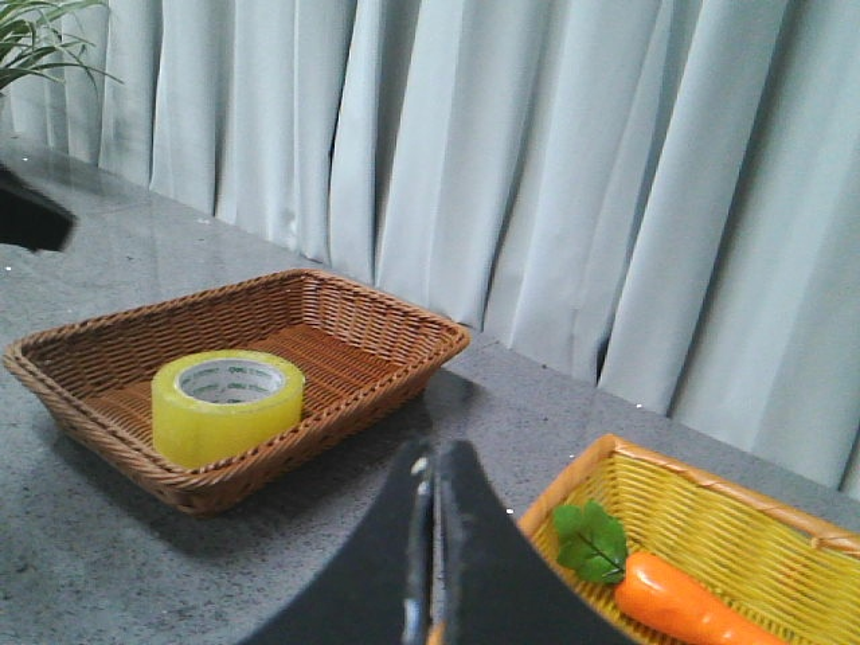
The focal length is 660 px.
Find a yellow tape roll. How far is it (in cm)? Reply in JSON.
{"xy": [225, 423], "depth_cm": 45.6}
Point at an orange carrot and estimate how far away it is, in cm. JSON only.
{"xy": [655, 594], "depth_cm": 40.1}
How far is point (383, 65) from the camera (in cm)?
80.1
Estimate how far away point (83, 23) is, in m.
1.148
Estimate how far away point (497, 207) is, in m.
0.754
